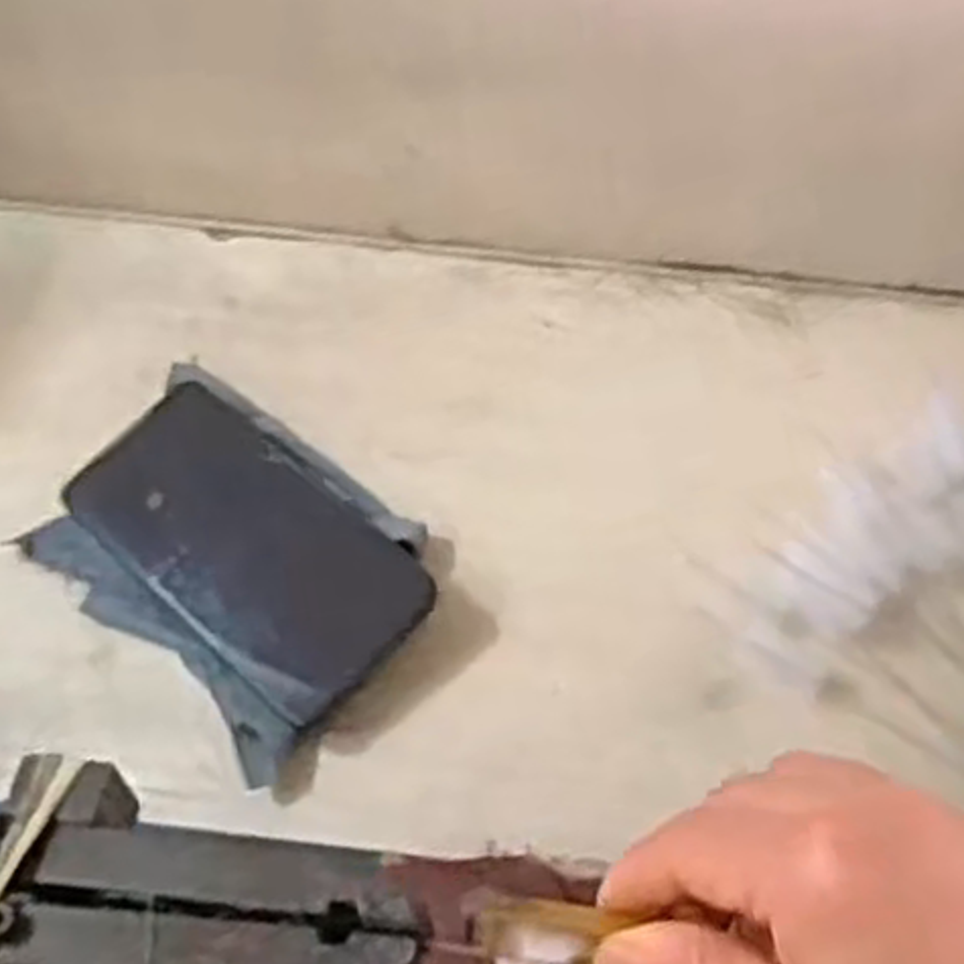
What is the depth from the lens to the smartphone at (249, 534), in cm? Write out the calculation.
Edges: (129, 429), (381, 666)
Physical size across the line of sight ≈ 14.3 cm
Size in the image = √((381 - 129)² + (666 - 429)²) = 346 px
Focal length ≈ 1340 px
Depth = focal length · physical size / size in the image = 1340 · 14.3 / 346 = 55.4 cm
